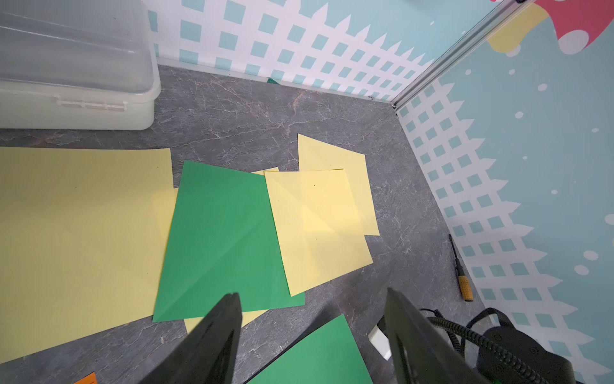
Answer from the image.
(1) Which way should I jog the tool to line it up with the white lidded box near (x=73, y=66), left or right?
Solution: left
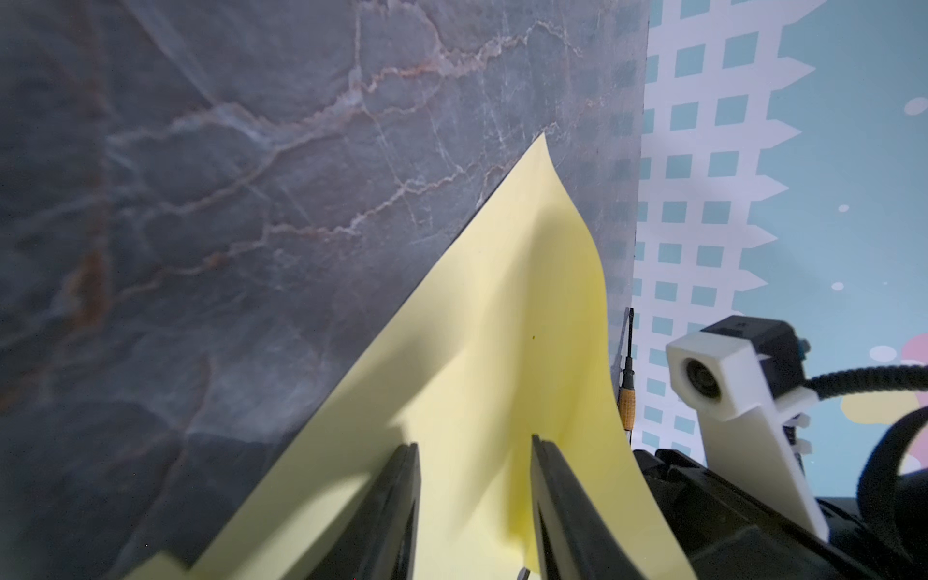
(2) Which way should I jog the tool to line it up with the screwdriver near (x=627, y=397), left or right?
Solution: right
